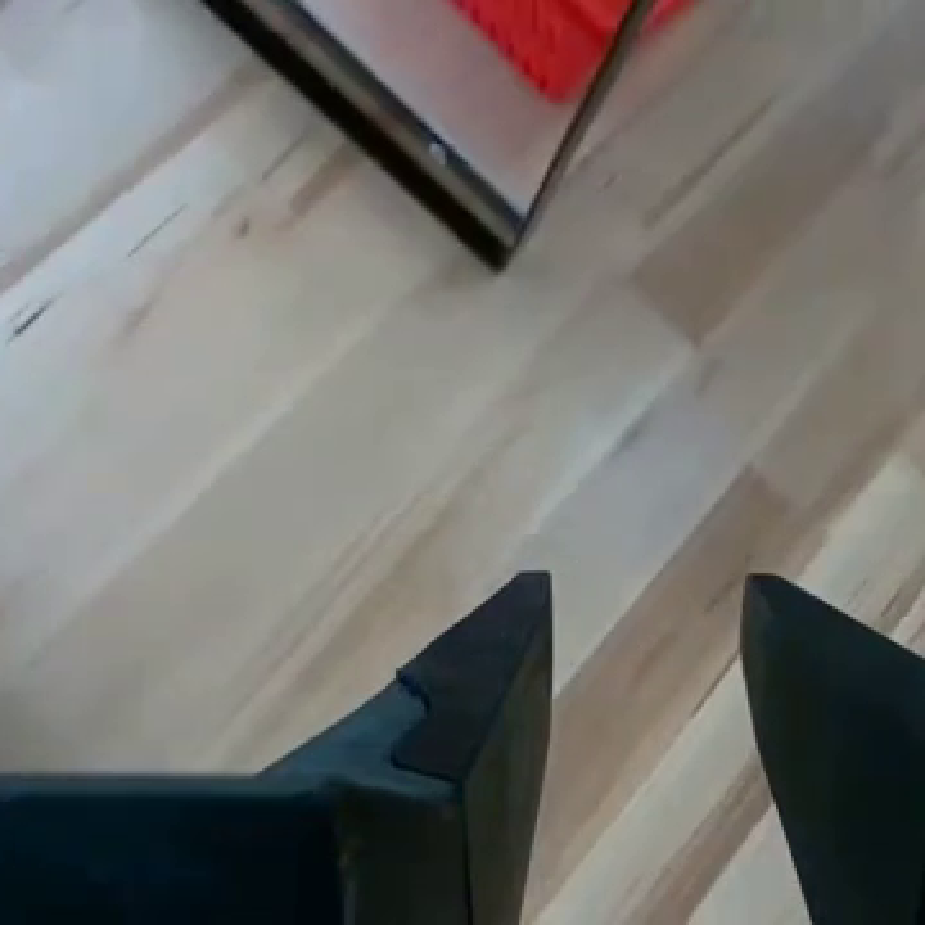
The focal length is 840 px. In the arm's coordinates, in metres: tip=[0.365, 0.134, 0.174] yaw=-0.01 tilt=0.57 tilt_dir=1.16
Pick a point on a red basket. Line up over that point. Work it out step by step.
Red basket: at (566, 60)
Where the gripper would land: (487, 613)
Offset right in the image ≈ 0.011 m
Offset up in the image ≈ 0.159 m
Image right, in the arm's axes = (cos(yaw), sin(yaw)) = (cos(-0.01), sin(-0.01)) = (1.000, -0.010)
Image up, in the arm's axes = (-sin(yaw), cos(yaw)) = (0.010, 1.000)
Move = offset right * image right + offset up * image up = 0.011 * (1.000, -0.010) + 0.159 * (0.010, 1.000) = (0.013, 0.159) m
Goal = tip + move = (0.365, 0.134) + (0.013, 0.159) = (0.378, 0.293) m
Length of the move = sqrt(0.013^2 + 0.159^2) = 0.160 m
Lined up already (within 0.02 m)? 0.160 >= 0.02, so no
